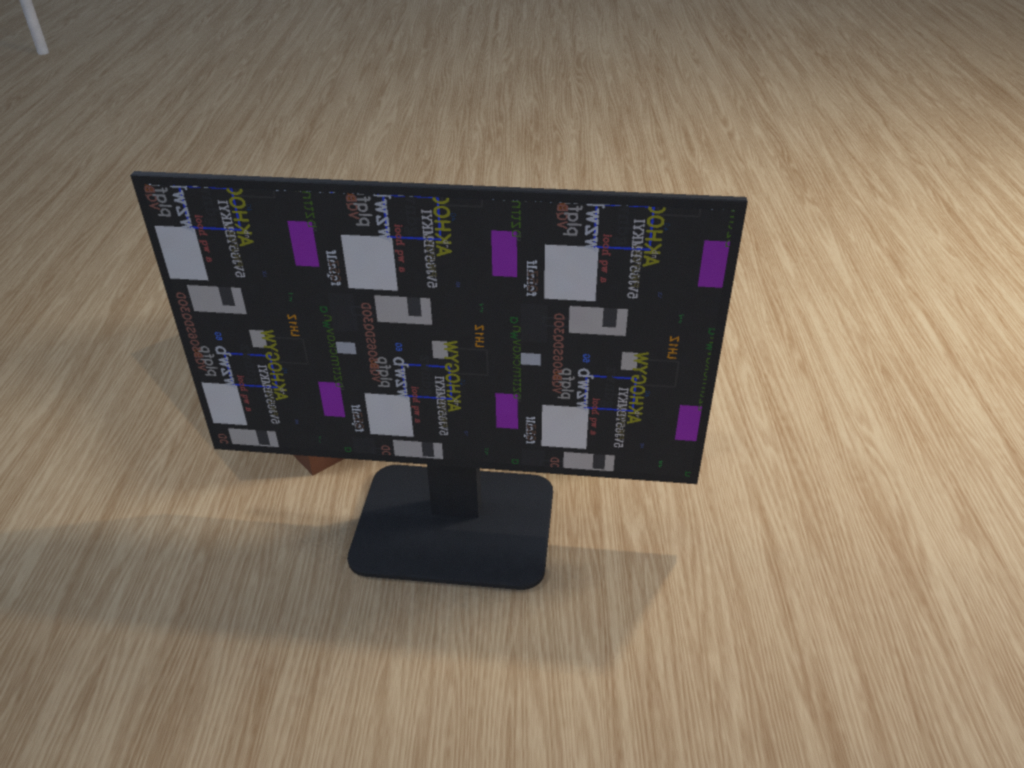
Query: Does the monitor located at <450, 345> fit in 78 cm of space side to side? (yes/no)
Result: Yes
